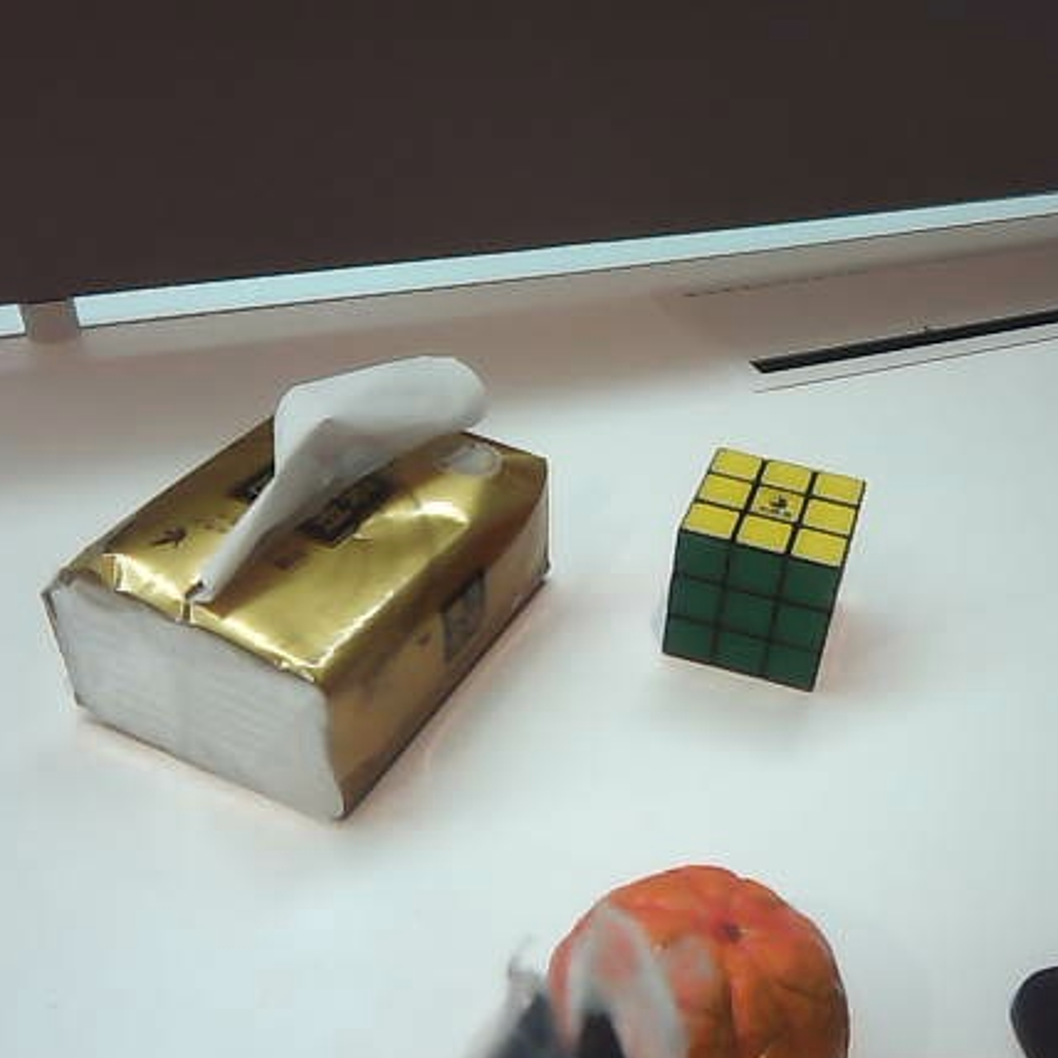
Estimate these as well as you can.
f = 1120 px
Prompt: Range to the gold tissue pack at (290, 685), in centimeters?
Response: 31.0

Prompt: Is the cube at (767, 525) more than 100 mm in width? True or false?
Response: False.

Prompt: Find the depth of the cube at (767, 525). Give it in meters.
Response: 0.382

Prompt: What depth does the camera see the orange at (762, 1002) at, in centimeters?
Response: 23.3

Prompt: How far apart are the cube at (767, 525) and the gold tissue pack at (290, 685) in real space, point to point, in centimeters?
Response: 16.3

